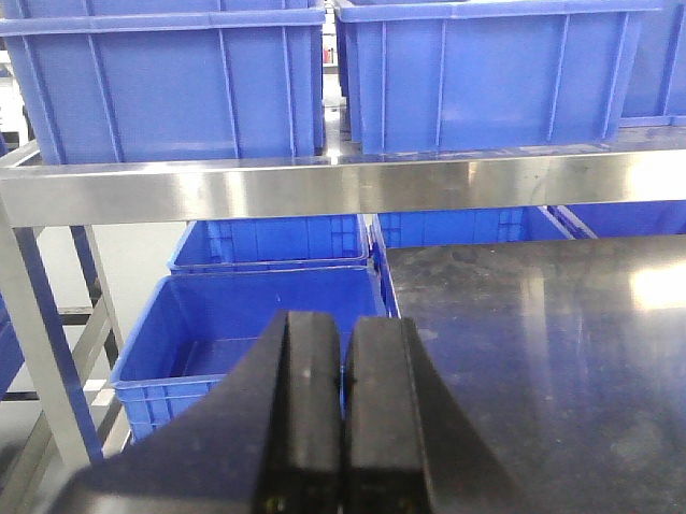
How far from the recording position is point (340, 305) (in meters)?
1.100

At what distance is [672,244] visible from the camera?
0.600 m

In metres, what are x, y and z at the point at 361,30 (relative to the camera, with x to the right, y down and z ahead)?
(0.020, -0.245, 0.567)

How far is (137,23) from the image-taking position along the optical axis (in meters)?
0.520

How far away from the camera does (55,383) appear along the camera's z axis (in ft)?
2.190

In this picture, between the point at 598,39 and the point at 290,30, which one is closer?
the point at 290,30

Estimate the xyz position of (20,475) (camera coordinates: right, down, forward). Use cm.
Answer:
(-65.3, 44.4, 108.7)

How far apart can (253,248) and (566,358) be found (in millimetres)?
1024

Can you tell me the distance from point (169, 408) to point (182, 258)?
42.3 centimetres

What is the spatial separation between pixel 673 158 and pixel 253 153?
460 millimetres

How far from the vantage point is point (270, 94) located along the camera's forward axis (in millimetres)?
580

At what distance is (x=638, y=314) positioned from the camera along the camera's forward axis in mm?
488

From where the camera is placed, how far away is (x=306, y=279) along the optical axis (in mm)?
1068

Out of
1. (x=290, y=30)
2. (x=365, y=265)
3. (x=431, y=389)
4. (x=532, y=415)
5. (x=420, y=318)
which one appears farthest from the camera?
(x=365, y=265)

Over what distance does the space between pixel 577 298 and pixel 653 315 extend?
62 mm

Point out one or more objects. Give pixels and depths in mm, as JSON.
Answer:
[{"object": "blue crates", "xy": [161, 86], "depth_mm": 569}]

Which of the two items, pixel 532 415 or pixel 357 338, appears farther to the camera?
pixel 532 415

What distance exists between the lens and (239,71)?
0.566 metres
